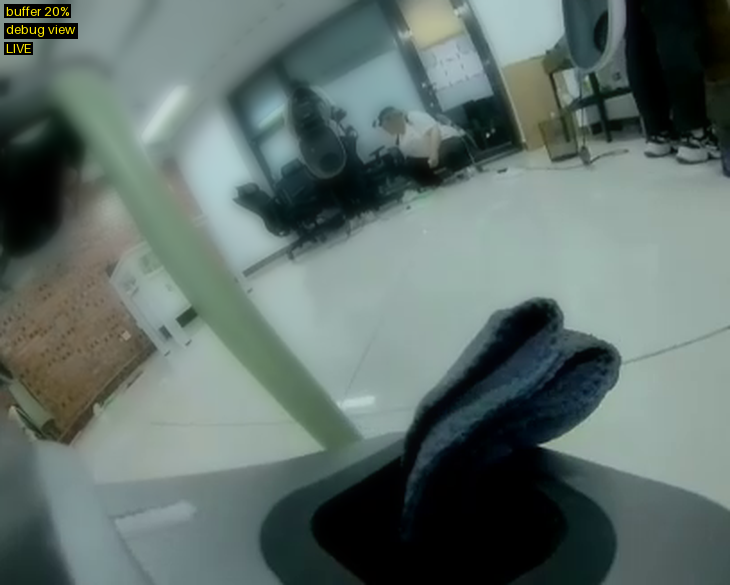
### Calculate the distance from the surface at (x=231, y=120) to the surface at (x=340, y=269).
around 3.93 metres

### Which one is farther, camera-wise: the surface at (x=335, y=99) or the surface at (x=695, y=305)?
the surface at (x=335, y=99)

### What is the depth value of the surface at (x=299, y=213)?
around 2.88 metres

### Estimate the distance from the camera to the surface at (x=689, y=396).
around 0.11 metres

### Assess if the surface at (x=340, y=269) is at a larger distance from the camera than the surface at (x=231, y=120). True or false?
false

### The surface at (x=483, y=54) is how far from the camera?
around 2.28 metres

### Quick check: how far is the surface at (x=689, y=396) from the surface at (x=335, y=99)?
around 4.09 metres

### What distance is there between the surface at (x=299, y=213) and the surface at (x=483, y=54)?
around 2.70 metres

